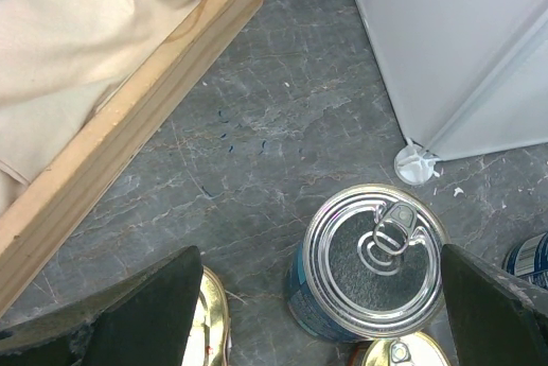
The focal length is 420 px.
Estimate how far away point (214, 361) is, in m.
0.255
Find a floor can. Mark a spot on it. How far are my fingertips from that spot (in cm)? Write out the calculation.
Where the fingertips would meet: at (318, 254), depth: about 14.9 cm
Floor can: at (365, 278), depth: about 22.3 cm
Forward = object depth - fingertip depth = 22.3 - 14.9 = 7.4 cm
Right of the fingertips: about 2.4 cm
Down from the fingertips: about 2.2 cm
Total distance = sqrt(forward^2 + right^2 + down^2) = sqrt(7.4^2 + 2.4^2 + 2.2^2) = 8.1 cm
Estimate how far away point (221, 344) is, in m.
0.258
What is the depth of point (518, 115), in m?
0.316
